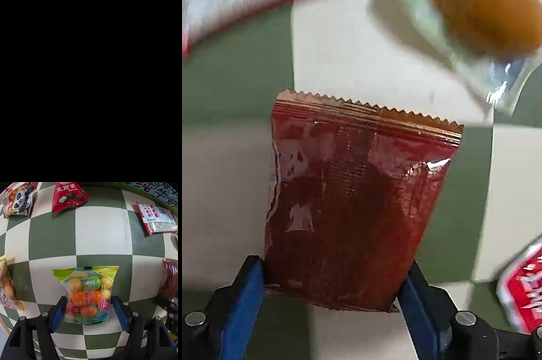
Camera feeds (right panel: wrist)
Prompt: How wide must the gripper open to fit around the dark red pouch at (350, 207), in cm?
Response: approx. 5.8 cm

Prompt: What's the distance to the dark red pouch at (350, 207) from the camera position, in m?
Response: approx. 0.100 m

